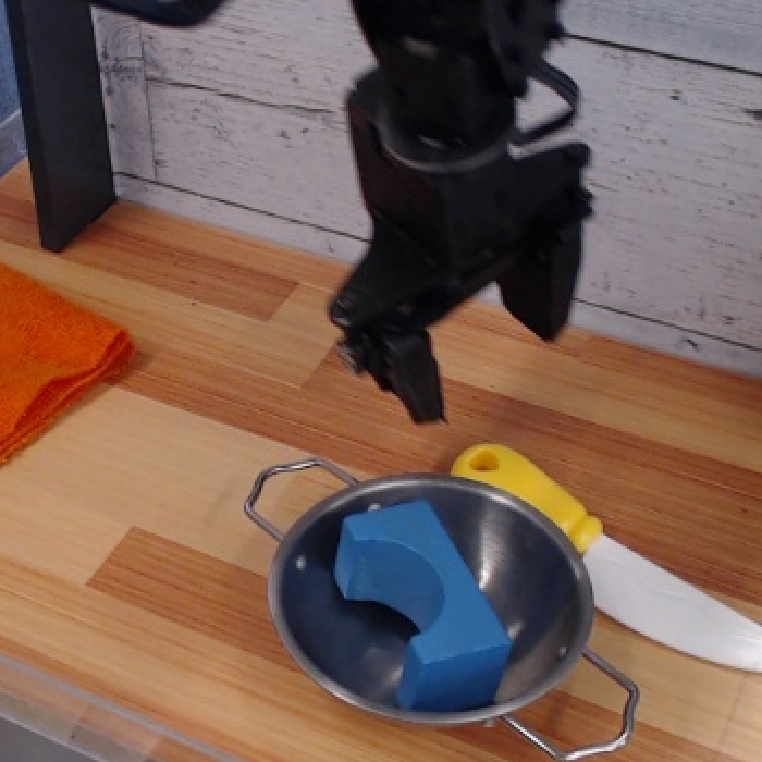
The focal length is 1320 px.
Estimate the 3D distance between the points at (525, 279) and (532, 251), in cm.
2.0
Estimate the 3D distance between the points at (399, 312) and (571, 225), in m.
0.066
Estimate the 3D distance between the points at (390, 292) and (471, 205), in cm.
3.6
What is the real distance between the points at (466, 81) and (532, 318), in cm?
13.4
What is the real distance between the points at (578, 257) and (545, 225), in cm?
1.7
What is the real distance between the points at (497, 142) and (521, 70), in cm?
2.1
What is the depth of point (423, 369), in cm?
43.0
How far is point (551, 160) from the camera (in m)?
0.431
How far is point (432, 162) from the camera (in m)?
0.374
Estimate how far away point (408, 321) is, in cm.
42.0
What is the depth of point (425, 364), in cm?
42.9
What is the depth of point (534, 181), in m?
0.426
